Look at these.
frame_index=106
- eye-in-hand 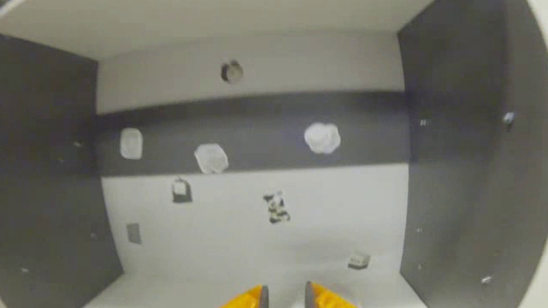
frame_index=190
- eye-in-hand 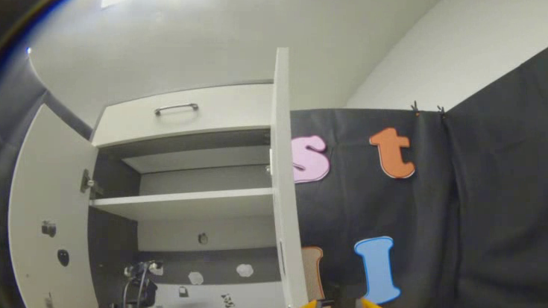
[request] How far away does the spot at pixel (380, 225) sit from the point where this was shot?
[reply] 32.9 inches
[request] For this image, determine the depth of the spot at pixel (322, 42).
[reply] 78.0 inches
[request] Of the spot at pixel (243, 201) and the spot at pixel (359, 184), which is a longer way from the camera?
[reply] the spot at pixel (359, 184)
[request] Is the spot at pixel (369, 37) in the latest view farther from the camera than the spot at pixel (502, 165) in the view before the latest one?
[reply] yes
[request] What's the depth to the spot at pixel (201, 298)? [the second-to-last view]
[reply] 14.4 inches
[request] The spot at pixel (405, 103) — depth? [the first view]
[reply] 14.5 inches
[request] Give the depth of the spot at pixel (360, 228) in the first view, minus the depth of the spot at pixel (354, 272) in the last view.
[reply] -13.9 inches
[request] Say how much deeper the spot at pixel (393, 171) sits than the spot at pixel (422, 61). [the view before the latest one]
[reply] 3.8 inches
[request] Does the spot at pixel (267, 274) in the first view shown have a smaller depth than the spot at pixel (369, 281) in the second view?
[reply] yes
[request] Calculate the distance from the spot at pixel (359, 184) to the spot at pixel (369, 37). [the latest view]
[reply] 68.0 inches
